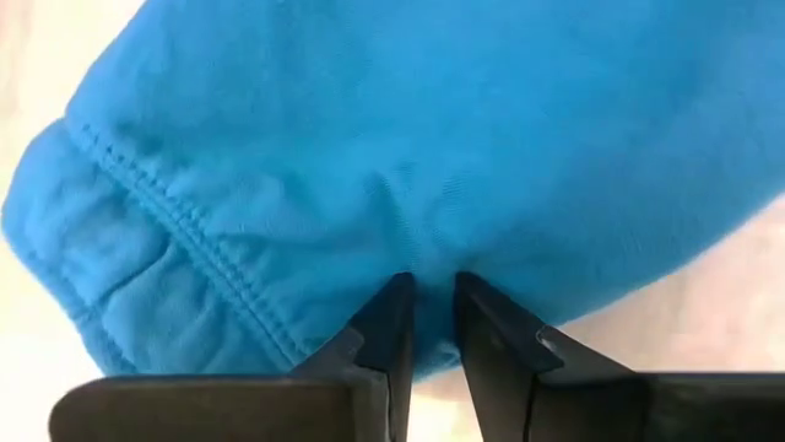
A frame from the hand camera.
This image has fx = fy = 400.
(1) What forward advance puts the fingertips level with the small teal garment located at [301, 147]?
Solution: 22 millimeters
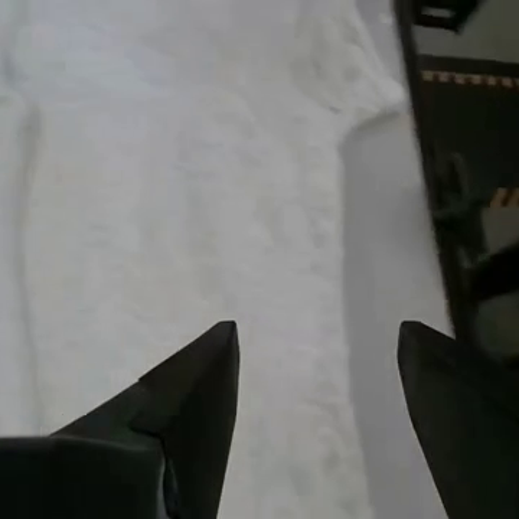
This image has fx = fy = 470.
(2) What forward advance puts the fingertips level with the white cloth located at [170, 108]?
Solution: 321 millimeters
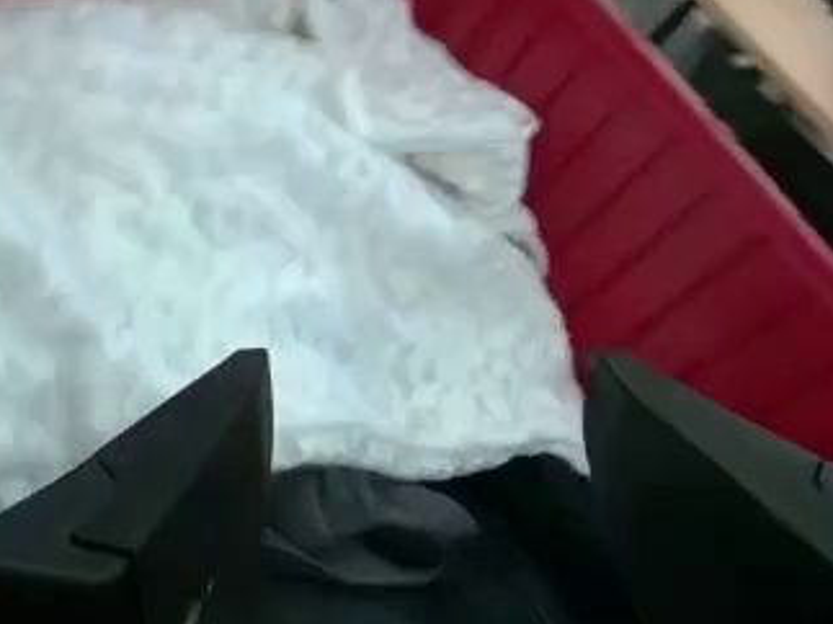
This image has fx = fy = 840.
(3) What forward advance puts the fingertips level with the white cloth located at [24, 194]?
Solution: 174 millimeters
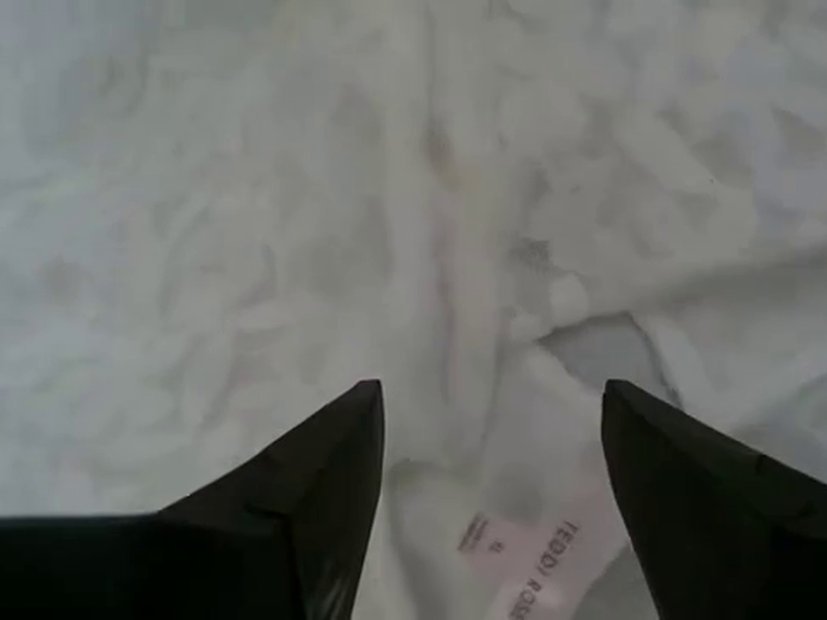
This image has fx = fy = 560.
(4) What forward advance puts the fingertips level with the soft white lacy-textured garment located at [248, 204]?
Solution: 67 millimeters
